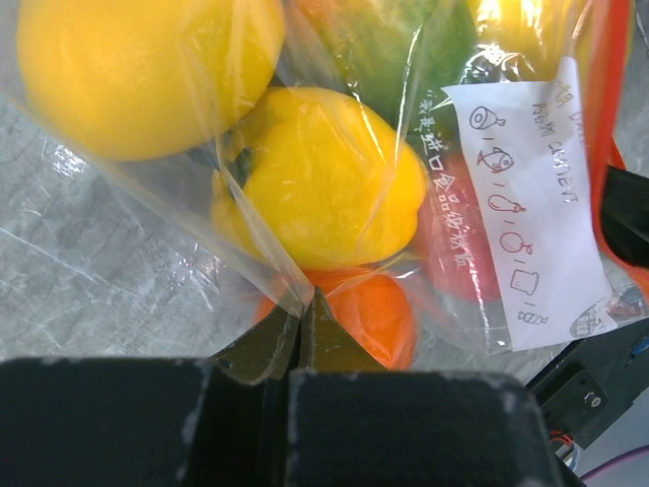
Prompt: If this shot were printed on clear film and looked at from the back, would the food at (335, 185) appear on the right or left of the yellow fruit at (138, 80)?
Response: left

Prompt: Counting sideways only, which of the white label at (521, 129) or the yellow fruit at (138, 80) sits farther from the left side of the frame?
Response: the white label

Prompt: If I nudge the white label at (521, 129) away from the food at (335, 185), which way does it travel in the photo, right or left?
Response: right

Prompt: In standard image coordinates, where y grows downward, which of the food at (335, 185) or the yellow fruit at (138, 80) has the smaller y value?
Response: the yellow fruit

